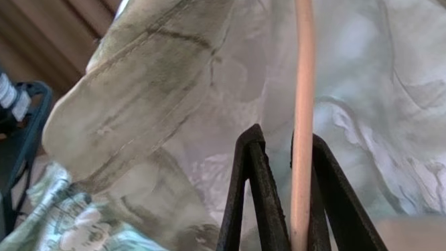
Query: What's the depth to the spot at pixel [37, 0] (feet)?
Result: 5 feet
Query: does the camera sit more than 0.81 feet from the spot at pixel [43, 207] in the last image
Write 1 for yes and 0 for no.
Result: 1
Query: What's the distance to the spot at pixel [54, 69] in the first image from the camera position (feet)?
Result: 6 feet
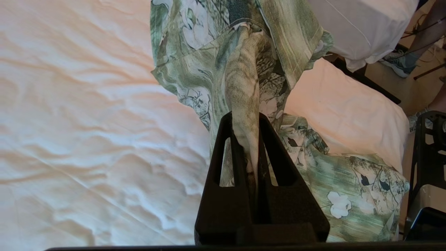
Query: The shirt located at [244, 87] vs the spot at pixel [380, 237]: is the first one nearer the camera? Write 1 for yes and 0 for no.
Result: 1
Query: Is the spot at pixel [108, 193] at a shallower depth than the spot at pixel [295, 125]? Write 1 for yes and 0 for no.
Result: 1
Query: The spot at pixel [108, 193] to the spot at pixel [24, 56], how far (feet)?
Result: 1 foot
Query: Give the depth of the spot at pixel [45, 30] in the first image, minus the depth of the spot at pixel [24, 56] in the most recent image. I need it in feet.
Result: 4 feet
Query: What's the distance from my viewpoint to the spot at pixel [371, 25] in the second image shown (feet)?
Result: 3 feet
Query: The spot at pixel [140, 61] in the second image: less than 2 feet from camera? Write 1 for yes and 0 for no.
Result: 1
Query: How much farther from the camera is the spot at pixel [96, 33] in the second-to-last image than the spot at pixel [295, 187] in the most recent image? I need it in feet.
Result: 5 feet
